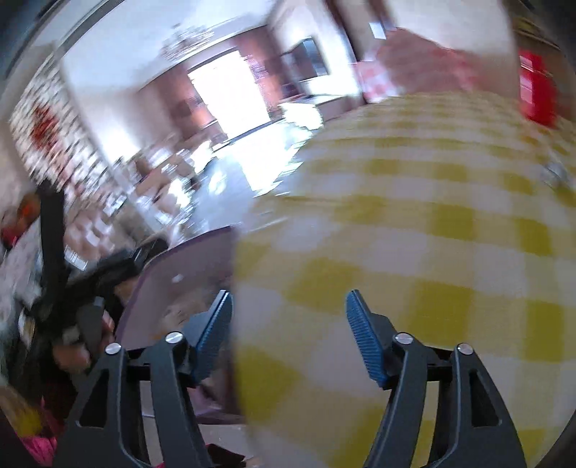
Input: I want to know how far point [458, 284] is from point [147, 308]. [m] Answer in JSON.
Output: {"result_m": 0.51}
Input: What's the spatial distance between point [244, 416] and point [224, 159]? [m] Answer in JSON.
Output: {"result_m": 4.27}
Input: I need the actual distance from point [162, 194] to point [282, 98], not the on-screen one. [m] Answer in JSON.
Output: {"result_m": 3.70}
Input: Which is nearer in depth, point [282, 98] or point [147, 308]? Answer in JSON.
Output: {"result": "point [147, 308]"}
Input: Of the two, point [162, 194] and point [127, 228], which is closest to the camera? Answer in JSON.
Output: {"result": "point [127, 228]"}
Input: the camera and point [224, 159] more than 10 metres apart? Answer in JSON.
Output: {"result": false}
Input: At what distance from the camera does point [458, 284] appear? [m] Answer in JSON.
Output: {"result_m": 0.15}
